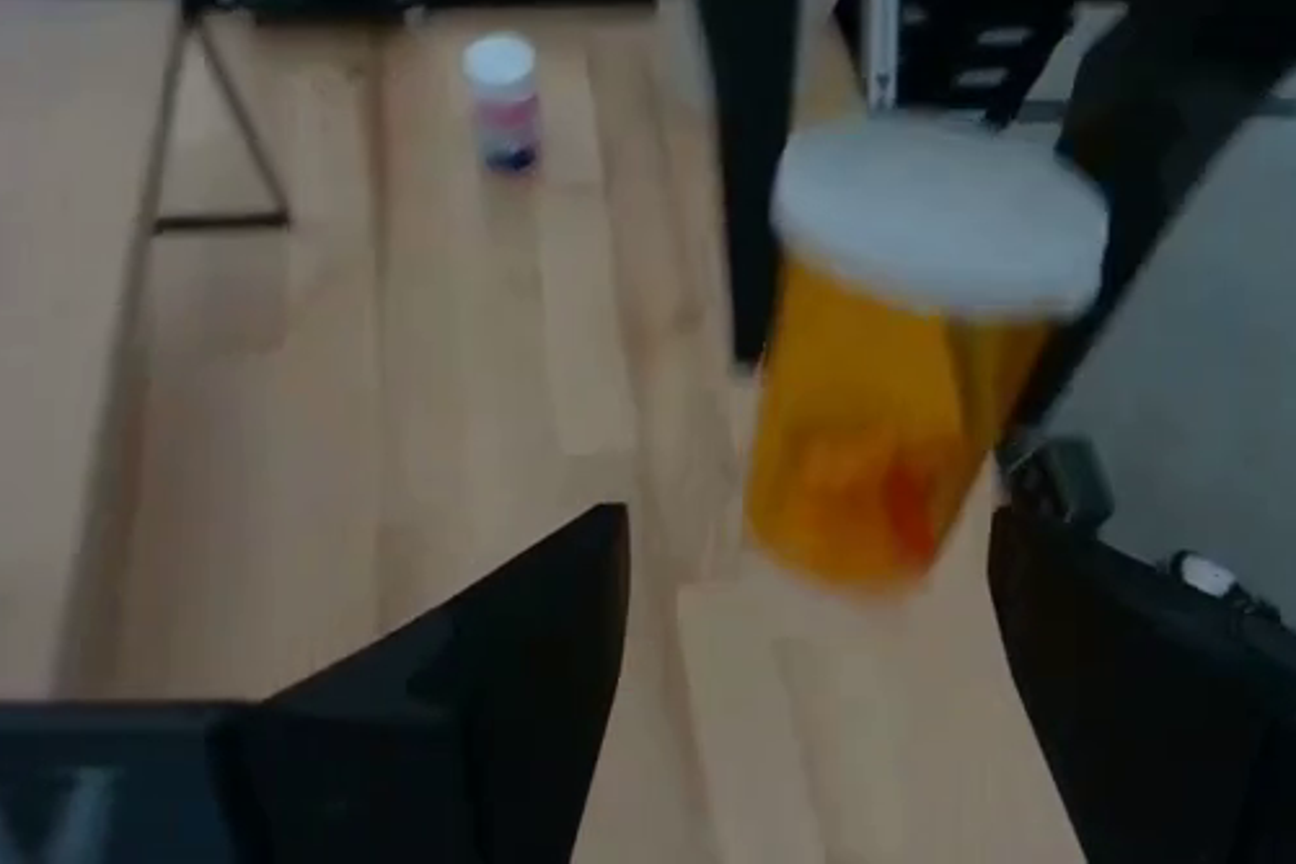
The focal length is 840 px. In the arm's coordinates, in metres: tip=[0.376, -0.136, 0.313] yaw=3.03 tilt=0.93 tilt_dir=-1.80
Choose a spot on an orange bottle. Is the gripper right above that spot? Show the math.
Orange bottle: at (885, 360)
Going straight down, the gripper lands at: (668, 830)
Error right in the image ≈ 0.007 m
Error up in the image ≈ 0.022 m
Image right, in the arm's axes = (cos(yaw), sin(yaw)) = (cos(3.03), sin(3.03)) = (-0.994, 0.111)
Image up, in the arm's axes = (-sin(yaw), cos(yaw)) = (-0.111, -0.994)
Move = error right * image right + error up * image up = 0.007 * (-0.994, 0.111) + 0.022 * (-0.111, -0.994) = (-0.009, -0.021) m
Target = tip + move = (0.376, -0.136) + (-0.009, -0.021) = (0.367, -0.157) m
Distance to move = sqrt((-0.009)^2 + (-0.021)^2) = 0.023 m
Lined up (within 0.02 m)? 0.023 >= 0.02, so no
